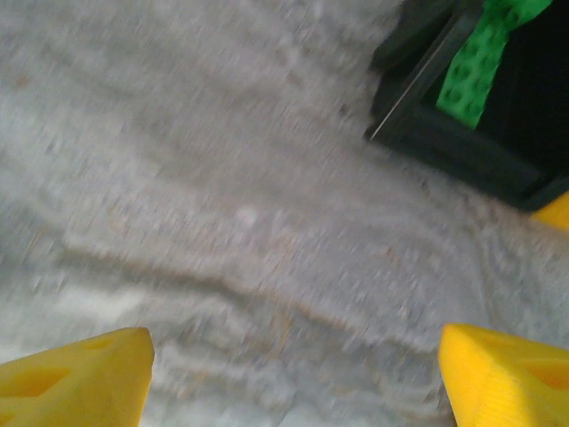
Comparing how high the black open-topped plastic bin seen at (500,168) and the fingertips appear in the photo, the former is higher.
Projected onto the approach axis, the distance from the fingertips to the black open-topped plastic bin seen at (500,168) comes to 122 mm.
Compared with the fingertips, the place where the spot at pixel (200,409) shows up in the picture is lower.
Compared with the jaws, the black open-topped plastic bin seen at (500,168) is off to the right.
